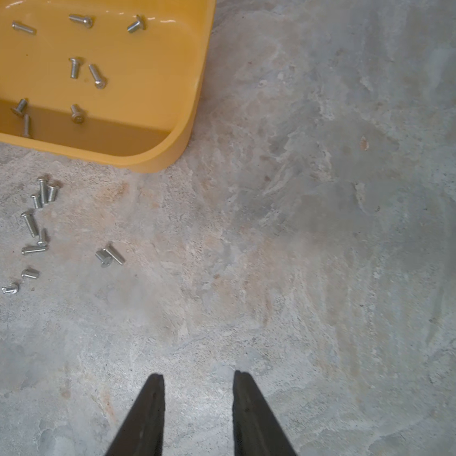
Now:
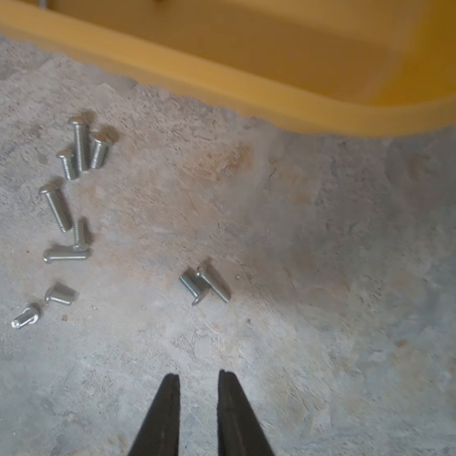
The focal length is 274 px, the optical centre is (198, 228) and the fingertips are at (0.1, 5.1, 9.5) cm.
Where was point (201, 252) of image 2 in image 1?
[107, 239]
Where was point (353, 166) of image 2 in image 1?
[176, 187]
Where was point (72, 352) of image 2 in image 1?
[37, 310]
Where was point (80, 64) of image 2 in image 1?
[44, 153]
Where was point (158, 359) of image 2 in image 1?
[87, 306]
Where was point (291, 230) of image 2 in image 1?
[152, 221]
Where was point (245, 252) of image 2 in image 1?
[130, 236]
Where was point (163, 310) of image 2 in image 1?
[89, 275]
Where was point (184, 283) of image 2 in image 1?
[99, 257]
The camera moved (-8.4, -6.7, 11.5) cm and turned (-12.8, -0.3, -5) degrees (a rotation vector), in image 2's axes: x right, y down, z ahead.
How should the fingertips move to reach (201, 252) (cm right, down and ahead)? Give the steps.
In image 1: (107, 239)
Lens distortion: small
With the camera's turn undone = (107, 239) rotated by (12.8, 0.3, 5) degrees = (109, 169)
Parallax in x = 109 - 201 = -92 px
Pixels from centre = 109 - 198 = -89 px
Depth = (focal length * move right - pixels from centre * move ahead) / parallax = (274 * (-8.4) - (-89) * 11.5) / (-92) = (-2301.6 - (-1023.5)) / (-92) = -1278.1 / (-92) = 13.9 cm
Right of the camera = (x - centre x) * depth / focal length = (201 - 198) * 13.9 / 274 = 0.2 cm
Down from the camera = (y - centre y) * depth / focal length = (252 - 228) * 13.9 / 274 = 1.2 cm
From the fingertips = (right, down, depth) - fingertips = (0.2, 1.2, 13.9) - (0.1, 5.1, 9.5) = (0.1, -3.9, 4.4) cm
Is that point where the fingertips would close? no
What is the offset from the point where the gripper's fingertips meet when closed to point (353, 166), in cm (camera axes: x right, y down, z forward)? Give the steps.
In image 1: (176, 187)
Lens distortion: small
With the camera's turn undone = (176, 187) rotated by (12.8, 0.3, 5) degrees = (183, 119)
Parallax in x = 183 - 353 = -170 px
Pixels from centre = 183 - 198 = -15 px
Depth = (focal length * move right - pixels from centre * move ahead) / parallax = (274 * (-8.4) - (-15) * 11.5) / (-170) = (-2301.6 - (-172.5)) / (-170) = -2129.1 / (-170) = 12.5 cm
Right of the camera = (x - centre x) * depth / focal length = (353 - 198) * 12.5 / 274 = 7.1 cm
Down from the camera = (y - centre y) * depth / focal length = (166 - 228) * 12.5 / 274 = -2.8 cm
From the fingertips = (right, down, depth) - fingertips = (7.1, -2.8, 12.5) - (0.1, 5.1, 9.5) = (7.0, -7.9, 3.0) cm
Is that point where the fingertips would close? no
